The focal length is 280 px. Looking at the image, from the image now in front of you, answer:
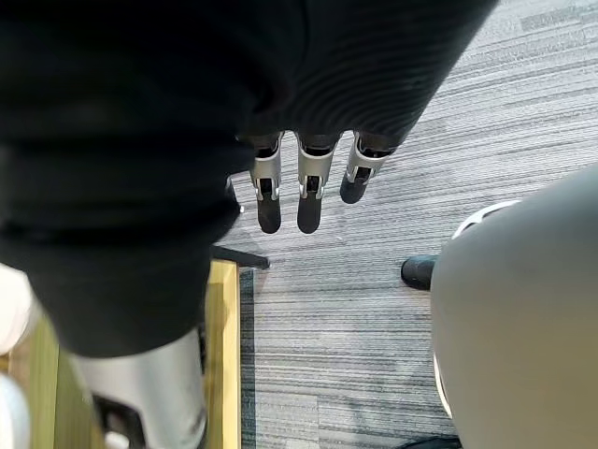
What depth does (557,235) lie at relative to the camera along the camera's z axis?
0.320 feet

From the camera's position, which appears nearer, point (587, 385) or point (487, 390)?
point (587, 385)

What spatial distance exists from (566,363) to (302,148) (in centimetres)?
11.5

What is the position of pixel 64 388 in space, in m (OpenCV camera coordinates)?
(-0.204, 0.139, 0.250)

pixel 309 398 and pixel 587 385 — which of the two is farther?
pixel 309 398

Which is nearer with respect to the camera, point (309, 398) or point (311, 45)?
point (311, 45)

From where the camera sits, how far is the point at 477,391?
0.12 metres

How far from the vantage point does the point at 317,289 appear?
0.60 meters

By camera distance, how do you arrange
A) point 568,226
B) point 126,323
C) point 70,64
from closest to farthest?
point 70,64 < point 126,323 < point 568,226

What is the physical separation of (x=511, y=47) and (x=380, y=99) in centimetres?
68.6

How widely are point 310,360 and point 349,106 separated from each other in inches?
23.39

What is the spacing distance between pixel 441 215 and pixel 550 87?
0.29m

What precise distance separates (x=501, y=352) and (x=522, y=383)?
12 millimetres

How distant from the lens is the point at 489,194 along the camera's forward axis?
50.4cm

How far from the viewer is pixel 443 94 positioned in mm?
556

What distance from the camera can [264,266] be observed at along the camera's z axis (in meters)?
0.64

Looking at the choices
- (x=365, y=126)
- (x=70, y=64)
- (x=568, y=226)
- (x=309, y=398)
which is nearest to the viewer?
(x=70, y=64)

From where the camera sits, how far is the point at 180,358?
0.06 metres

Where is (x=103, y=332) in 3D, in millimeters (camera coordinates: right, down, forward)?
(-36, 19, 54)

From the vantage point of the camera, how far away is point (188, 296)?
61 millimetres

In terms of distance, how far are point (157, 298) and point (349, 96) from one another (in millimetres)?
57

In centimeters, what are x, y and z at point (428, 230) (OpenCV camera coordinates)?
(25.9, -0.7, 53.2)

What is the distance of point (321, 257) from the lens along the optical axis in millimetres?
602
